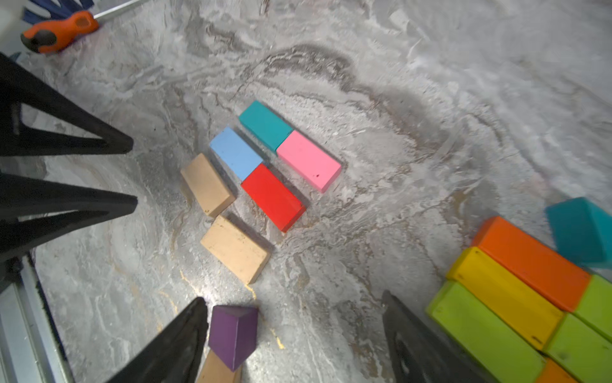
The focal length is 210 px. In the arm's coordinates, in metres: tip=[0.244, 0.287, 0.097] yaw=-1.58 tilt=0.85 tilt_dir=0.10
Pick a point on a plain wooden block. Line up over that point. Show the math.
Plain wooden block: at (217, 369)
Spot straight below the gripper: (311, 294)
Offset right in the image ≈ -0.062 m
Offset up in the image ≈ -0.043 m
Image right, in the arm's axes = (cos(yaw), sin(yaw)) = (cos(-1.58), sin(-1.58)) = (-0.009, -1.000)
Image up, in the arm's axes = (-sin(yaw), cos(yaw)) = (1.000, -0.009)
Move = offset right · image right + offset up · image up = -0.062 · (-0.009, -1.000) + (-0.043) · (1.000, -0.009) = (-0.042, 0.062) m
Target = tip + move = (0.244, 0.287) + (-0.042, 0.062) = (0.202, 0.349) m
Distance to move = √((-0.042)² + 0.062²) = 0.075 m
Lined up before moving (within 0.02 m)? 0.075 ≥ 0.02, so no
